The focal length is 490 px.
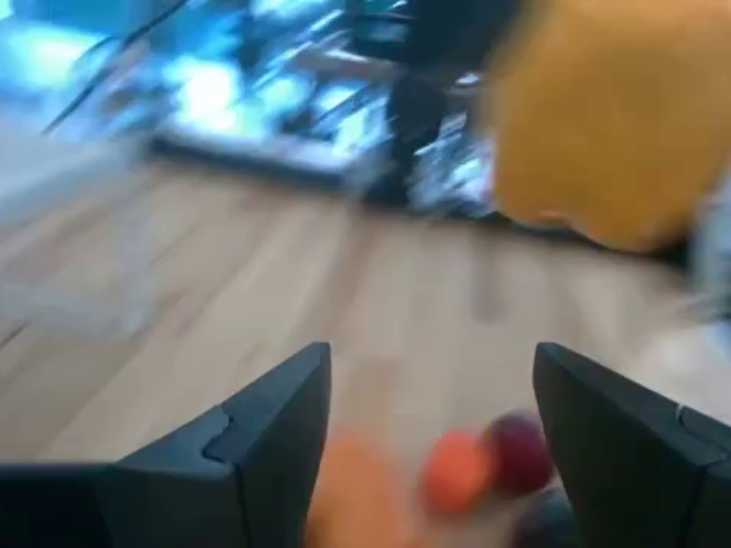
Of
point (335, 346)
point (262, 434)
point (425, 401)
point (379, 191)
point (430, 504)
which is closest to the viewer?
point (262, 434)

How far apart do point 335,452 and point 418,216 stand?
442 millimetres

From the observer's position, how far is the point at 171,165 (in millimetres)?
668

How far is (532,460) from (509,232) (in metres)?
0.420

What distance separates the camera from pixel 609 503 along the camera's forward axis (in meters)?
0.074

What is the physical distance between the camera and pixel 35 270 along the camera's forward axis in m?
0.419

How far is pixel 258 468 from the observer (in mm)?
63

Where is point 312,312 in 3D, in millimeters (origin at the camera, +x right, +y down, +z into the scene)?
(-43, 33, 417)

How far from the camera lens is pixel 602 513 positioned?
77 millimetres

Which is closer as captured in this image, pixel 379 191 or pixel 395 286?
pixel 395 286

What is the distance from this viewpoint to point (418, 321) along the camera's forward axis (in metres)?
0.426

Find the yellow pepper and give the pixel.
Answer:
(651,113)

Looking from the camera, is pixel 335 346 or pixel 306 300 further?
pixel 306 300

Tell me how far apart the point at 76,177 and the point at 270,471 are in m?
0.254

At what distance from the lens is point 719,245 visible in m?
0.533

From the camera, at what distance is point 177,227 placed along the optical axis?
20.41 inches

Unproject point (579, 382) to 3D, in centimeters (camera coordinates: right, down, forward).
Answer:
(3.7, 1.9, 8.3)

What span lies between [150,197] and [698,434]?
59.6 cm
